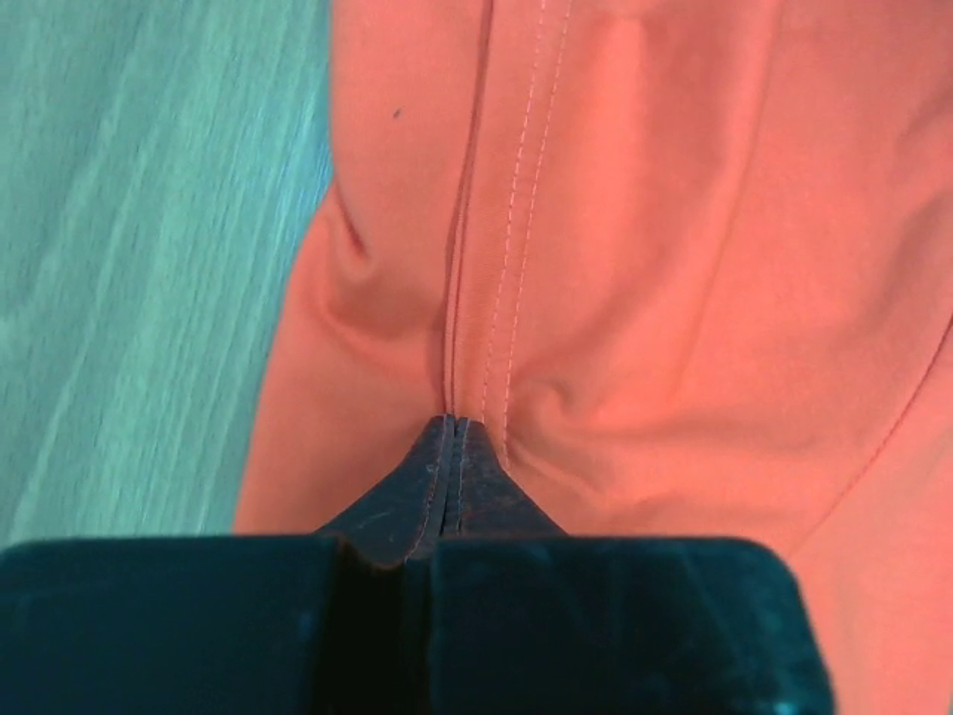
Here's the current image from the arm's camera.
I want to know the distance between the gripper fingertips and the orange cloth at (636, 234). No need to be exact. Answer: 0.07 meters
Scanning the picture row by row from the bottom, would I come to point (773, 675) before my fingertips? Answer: yes
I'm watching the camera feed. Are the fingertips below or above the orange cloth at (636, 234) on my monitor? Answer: below
